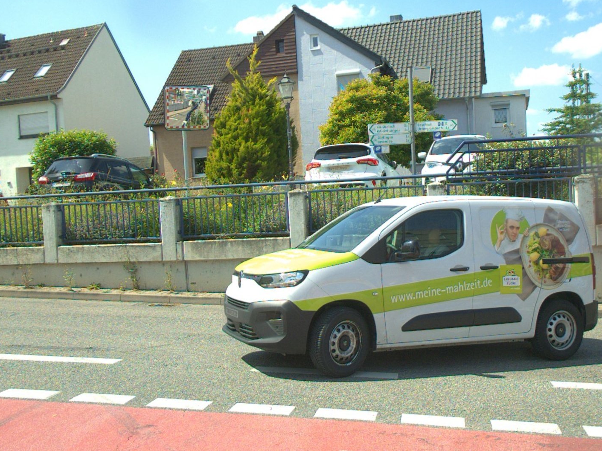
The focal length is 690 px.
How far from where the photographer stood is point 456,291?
289 inches

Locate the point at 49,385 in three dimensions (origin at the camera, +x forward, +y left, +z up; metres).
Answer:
(6.44, 2.32, -1.41)

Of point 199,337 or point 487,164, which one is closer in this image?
point 199,337

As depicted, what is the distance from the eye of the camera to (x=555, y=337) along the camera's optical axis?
783 centimetres

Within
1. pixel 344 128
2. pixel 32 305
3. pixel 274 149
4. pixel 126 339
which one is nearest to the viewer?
pixel 126 339

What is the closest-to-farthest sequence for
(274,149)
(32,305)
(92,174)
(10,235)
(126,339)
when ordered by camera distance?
(126,339)
(32,305)
(10,235)
(92,174)
(274,149)

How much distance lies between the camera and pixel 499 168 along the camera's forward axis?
1282 centimetres

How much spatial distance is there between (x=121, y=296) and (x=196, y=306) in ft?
5.65

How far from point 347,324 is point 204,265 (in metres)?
6.87

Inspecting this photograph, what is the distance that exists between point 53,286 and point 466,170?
27.8 feet

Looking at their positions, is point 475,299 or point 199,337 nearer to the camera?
point 475,299

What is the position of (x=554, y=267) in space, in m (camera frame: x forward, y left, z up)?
(7.77, -2.89, -0.45)

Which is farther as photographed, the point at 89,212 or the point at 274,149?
the point at 274,149

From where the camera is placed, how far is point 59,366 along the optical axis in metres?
7.27

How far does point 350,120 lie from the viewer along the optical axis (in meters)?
26.5

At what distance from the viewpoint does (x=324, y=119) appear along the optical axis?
109 feet

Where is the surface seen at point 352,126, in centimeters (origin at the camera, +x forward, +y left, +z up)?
(2630, -196, 361)

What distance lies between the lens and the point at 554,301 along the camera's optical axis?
7726mm

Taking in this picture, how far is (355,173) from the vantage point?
1521cm

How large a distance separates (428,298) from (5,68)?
43.0m

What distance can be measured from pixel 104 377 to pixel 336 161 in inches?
372

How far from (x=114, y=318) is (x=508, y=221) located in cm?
633

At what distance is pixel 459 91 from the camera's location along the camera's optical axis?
31.3 m
